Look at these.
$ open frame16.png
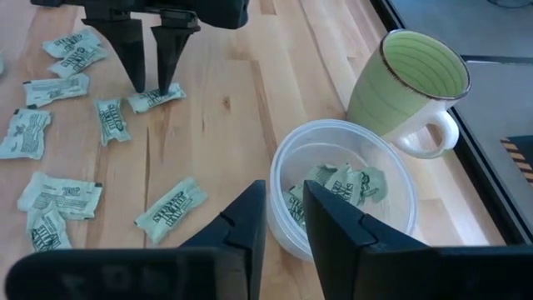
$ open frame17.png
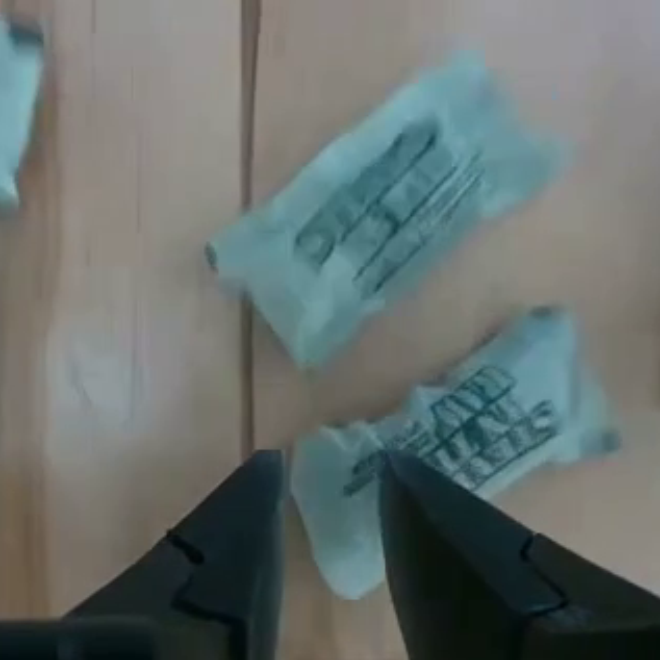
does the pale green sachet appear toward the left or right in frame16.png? left
